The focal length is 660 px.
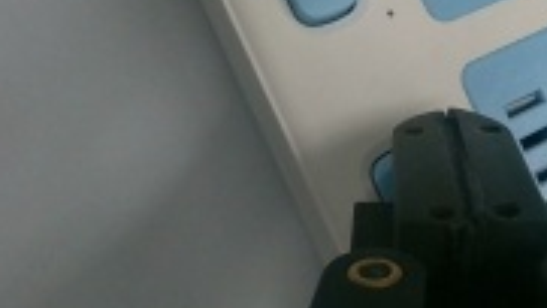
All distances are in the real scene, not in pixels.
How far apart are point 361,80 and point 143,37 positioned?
0.048 meters

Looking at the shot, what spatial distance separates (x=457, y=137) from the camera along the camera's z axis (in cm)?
9.0

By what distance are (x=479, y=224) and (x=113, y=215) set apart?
0.080 metres

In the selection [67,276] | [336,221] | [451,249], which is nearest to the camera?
[451,249]

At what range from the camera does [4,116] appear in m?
0.132

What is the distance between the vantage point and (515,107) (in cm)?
11.4

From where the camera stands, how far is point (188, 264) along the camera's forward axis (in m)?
0.133

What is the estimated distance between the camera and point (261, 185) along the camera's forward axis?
135 millimetres

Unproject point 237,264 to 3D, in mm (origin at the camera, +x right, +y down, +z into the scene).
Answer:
(-6, 22, 133)

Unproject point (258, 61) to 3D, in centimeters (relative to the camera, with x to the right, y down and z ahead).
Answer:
(-0.2, -1.6, 11.2)

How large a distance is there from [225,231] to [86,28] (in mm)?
48

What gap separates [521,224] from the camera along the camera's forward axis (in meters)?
0.072

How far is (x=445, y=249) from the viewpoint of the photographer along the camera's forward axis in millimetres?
74

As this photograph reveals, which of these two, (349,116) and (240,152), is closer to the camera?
(349,116)

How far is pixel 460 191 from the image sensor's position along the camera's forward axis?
78 mm

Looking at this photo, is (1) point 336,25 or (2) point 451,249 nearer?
(2) point 451,249

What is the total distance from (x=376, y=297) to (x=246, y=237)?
0.229ft
